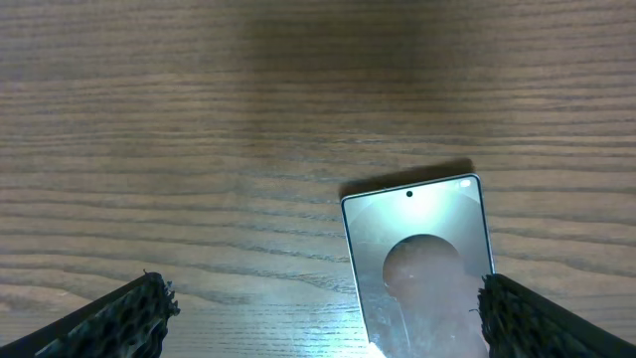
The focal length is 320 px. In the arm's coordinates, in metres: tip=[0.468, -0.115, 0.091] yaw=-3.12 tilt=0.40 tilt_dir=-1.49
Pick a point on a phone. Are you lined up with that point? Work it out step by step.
Phone: at (415, 228)
Where the gripper would land: (322, 228)
Offset right in the picture ≈ 0.051 m
Offset up in the picture ≈ 0.003 m
Picture right, in the arm's axes = (cos(yaw), sin(yaw)) = (cos(-3.12), sin(-3.12)) = (-1.000, -0.022)
Picture up, in the arm's axes = (-sin(yaw), cos(yaw)) = (0.022, -1.000)
Move = offset right × picture right + offset up × picture up = 0.051 × (-1.000, -0.022) + 0.003 × (0.022, -1.000) = (-0.051, -0.004) m
New position = tip + move = (0.468, -0.115) + (-0.051, -0.004) = (0.417, -0.119) m
Distance to move = √((-0.051)² + (-0.004)²) = 0.051 m
Lined up (within 0.02 m)? 0.051 ≥ 0.02, so no
